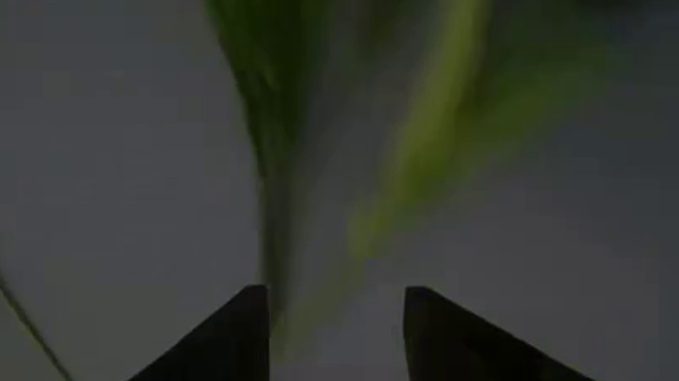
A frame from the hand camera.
the spot at (x=5, y=196) or the spot at (x=427, y=228) nearer to camera
The spot at (x=427, y=228).
What's the z-distance of the spot at (x=2, y=34) from the camera?
About 24.9 cm.
Where along the depth axis is the spot at (x=233, y=82), counting from the camera?
About 20.6 cm.
Distance from camera: which is greater, the spot at (x=377, y=9) or the spot at (x=276, y=318)?
The spot at (x=276, y=318).
How far off is the spot at (x=183, y=127) from the spot at (x=377, y=9)?
About 9.7 cm.
